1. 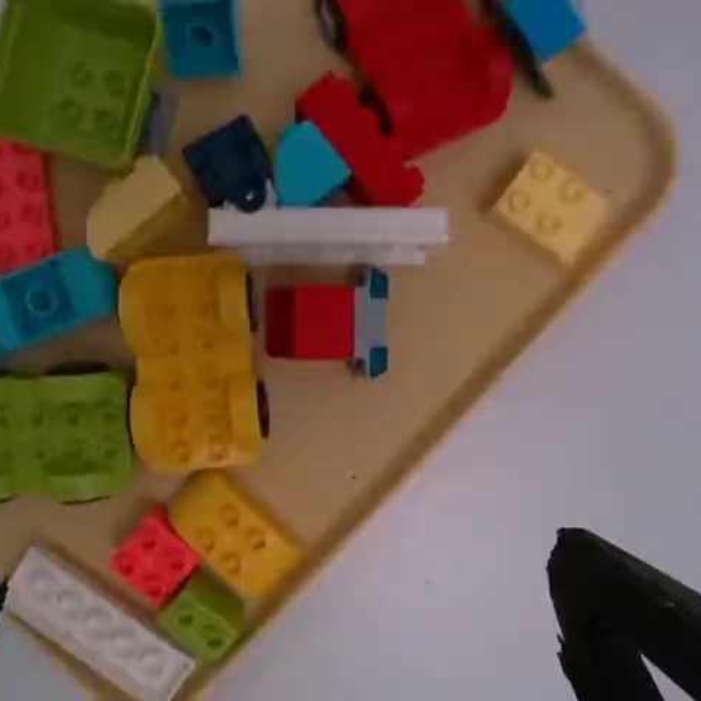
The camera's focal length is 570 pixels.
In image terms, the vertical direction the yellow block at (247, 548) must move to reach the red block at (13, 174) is up.
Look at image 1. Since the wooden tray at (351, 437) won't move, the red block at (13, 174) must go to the right in the image to meet it.
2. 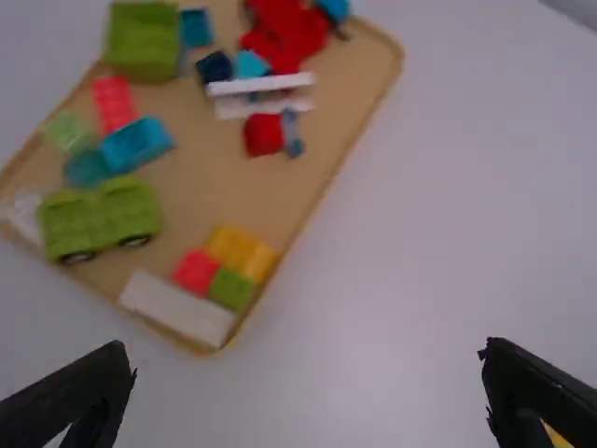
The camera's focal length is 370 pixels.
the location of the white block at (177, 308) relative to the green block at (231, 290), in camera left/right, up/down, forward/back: 4.8 centimeters left, 1.6 centimeters down and 0.3 centimeters forward
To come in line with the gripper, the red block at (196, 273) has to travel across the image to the right.
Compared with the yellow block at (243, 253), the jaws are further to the right in the image.
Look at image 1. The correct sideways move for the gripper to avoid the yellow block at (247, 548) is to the right.
